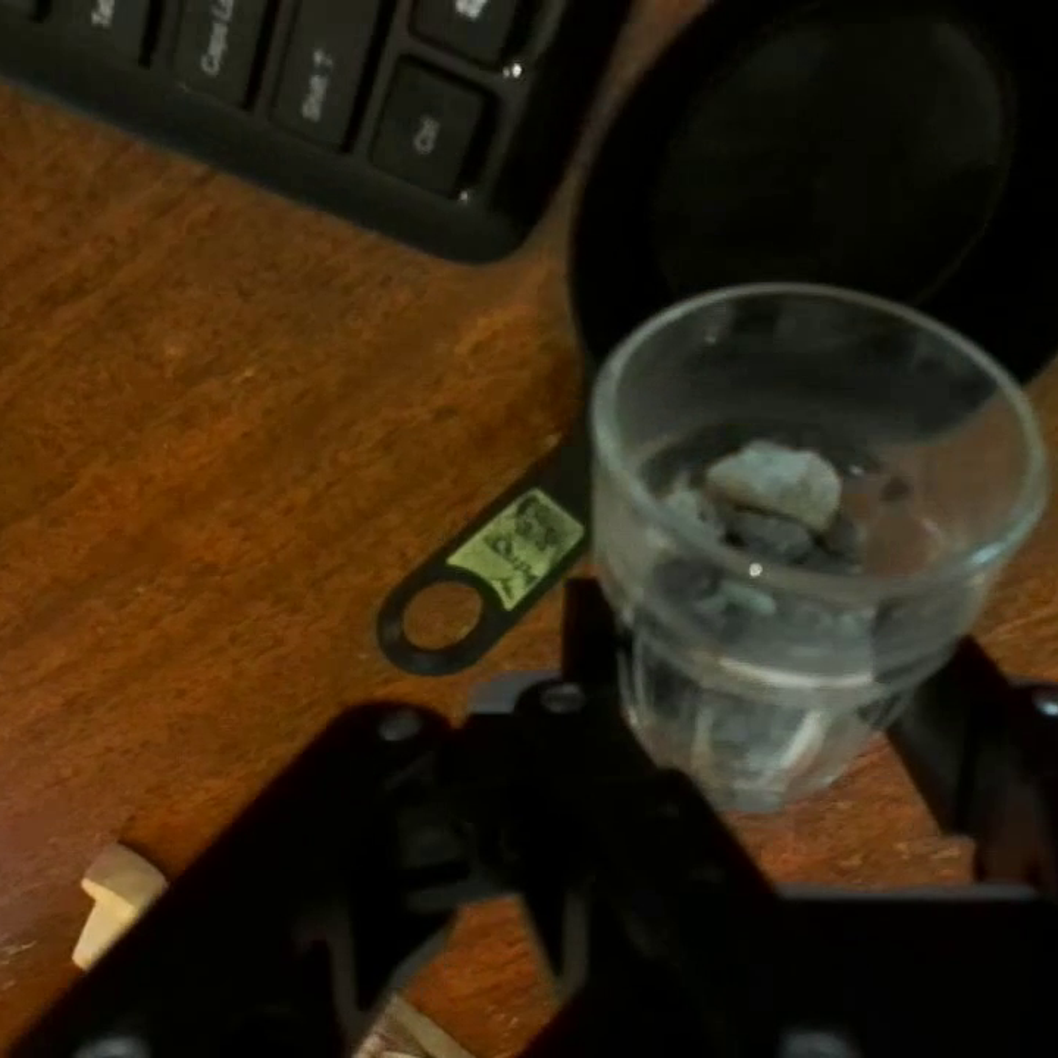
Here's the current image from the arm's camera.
The key @ (428, 125) has a width of 0.019 m.
By my estimate, the label @ (515, 547) is 0.211 m from the camera.
